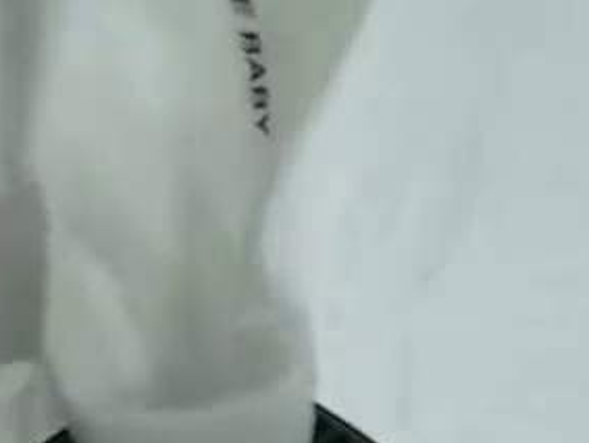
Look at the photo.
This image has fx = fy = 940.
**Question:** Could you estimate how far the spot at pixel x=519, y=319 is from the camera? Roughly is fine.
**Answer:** approx. 168 mm

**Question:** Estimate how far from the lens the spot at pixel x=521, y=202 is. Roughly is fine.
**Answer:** approx. 164 mm

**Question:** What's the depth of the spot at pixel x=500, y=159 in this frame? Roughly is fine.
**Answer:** approx. 162 mm

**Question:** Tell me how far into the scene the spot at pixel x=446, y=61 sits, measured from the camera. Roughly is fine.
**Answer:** approx. 158 mm

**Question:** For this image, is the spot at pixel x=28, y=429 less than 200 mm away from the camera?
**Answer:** yes

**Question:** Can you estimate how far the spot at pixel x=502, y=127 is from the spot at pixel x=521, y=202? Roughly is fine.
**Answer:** approx. 13 mm

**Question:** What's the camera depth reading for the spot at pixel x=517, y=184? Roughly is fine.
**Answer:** approx. 163 mm

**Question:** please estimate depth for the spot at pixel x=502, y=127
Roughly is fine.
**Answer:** approx. 161 mm

